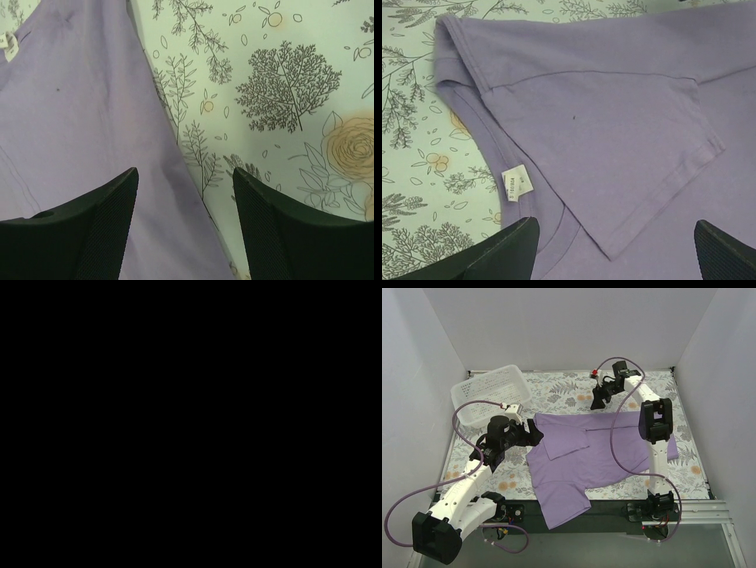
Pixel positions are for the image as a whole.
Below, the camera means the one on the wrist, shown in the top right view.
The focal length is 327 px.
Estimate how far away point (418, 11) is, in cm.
27.9
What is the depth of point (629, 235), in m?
0.321
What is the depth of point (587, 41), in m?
0.337
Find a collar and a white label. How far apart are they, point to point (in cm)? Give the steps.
Collar: pixel (550, 243), depth ≈ 29.2 cm
White label: pixel (516, 182), depth ≈ 28.5 cm
Difference across the image ≈ 6.1 cm
Depth difference = 29.2 - 28.5 = 0.7 cm
Total distance = √(difference across the image² + depth difference²) = √(6.1² + 0.7²) = 6.1 cm
